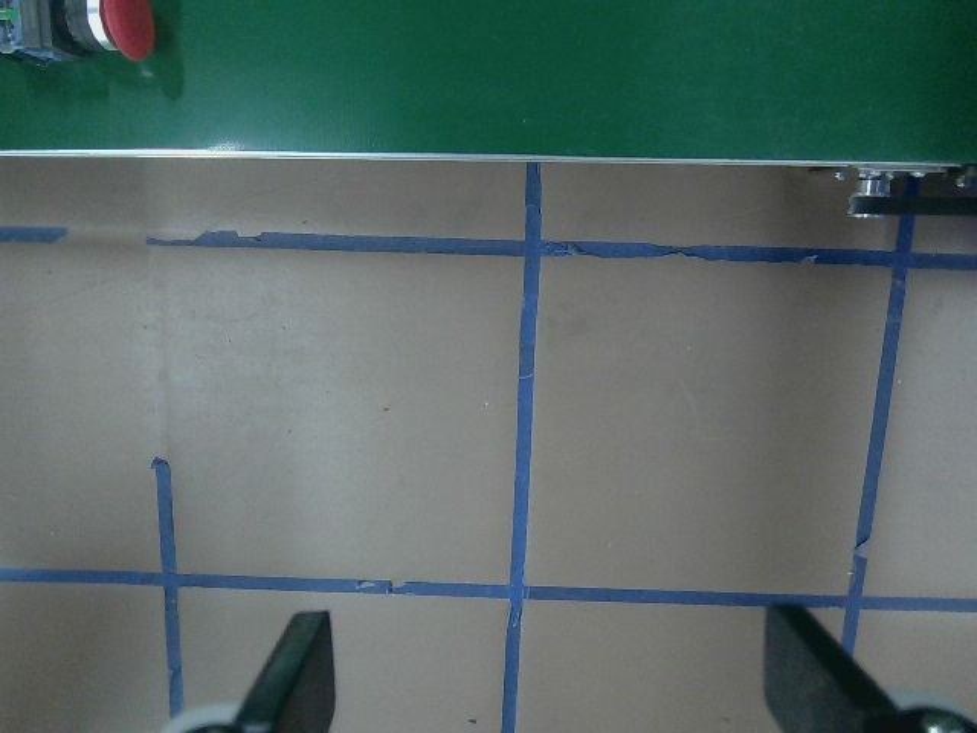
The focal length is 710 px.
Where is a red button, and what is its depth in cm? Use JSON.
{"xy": [127, 34], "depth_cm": 35.4}
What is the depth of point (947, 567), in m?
0.492
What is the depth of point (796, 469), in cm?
48.0
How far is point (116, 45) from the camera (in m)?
0.355
